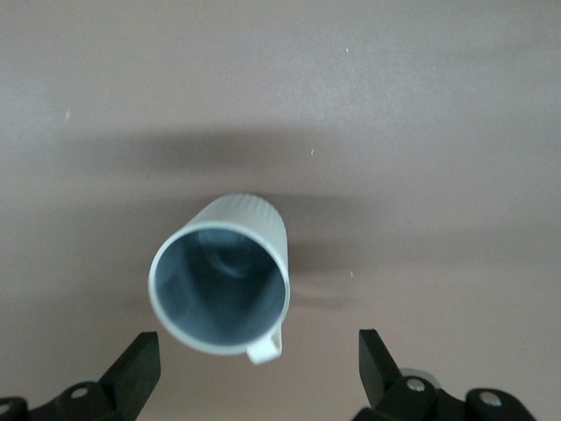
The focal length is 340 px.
**Question:** Point to the cup.
**Answer:** (x=224, y=277)

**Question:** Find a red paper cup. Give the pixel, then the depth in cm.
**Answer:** I can't tell, because I don't see any red paper cup.

**Question:** dist the spot at (x=101, y=70) to the spot at (x=271, y=135)?
**Answer:** That's roughly 14.0 cm.

